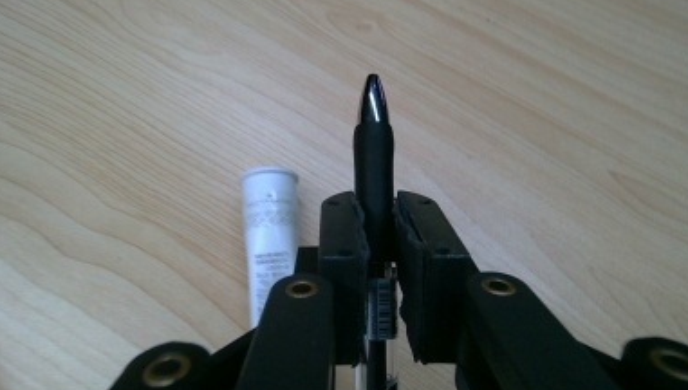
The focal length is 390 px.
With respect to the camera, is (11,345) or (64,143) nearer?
(11,345)

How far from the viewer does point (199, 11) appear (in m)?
0.229

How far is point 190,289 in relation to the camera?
0.556 feet

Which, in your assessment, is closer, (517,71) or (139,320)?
(139,320)

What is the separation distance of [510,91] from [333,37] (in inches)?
4.14

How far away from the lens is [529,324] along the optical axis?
6.0 cm

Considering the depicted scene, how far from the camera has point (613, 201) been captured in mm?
197

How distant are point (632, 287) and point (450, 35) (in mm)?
164

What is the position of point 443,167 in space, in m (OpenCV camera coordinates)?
(0.050, -0.014, 0.199)

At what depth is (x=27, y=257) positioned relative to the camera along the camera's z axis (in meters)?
0.171

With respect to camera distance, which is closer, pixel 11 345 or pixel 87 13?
pixel 11 345

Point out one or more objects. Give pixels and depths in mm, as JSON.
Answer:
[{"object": "black pen", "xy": [374, 150], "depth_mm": 93}]

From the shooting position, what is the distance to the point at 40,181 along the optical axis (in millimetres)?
184

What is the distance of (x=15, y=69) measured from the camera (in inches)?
8.15

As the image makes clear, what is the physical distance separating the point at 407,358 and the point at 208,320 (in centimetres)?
8.5

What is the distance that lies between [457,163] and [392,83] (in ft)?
0.188

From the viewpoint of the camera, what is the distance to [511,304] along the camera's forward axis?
6.5cm

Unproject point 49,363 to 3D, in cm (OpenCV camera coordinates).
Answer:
(-11.8, 6.8, 15.6)
